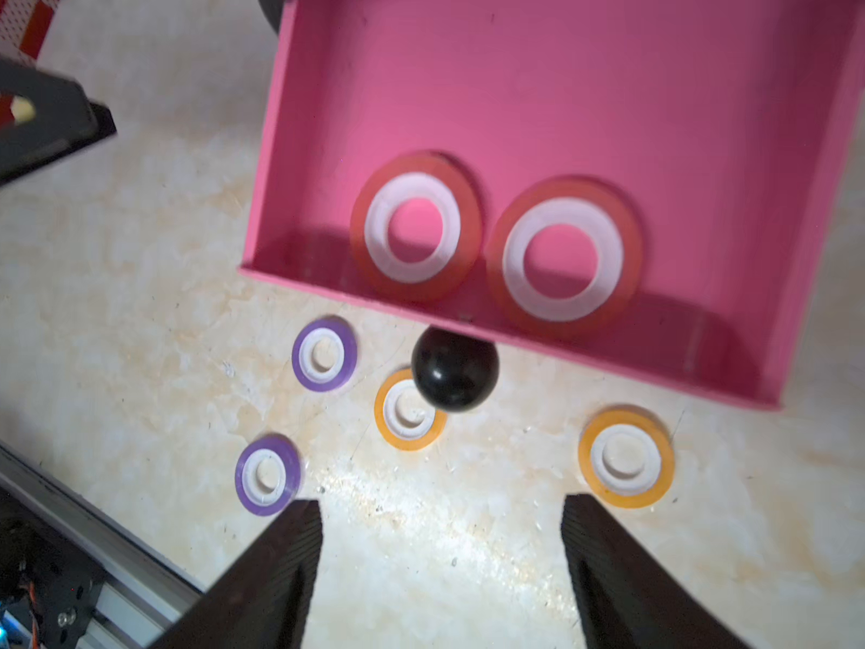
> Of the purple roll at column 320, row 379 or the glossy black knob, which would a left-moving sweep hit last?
the purple roll
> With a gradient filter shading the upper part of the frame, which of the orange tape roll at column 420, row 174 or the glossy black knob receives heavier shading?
the orange tape roll
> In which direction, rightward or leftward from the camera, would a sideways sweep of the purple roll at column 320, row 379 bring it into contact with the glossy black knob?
rightward
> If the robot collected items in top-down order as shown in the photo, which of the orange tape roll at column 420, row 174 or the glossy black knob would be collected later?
the glossy black knob
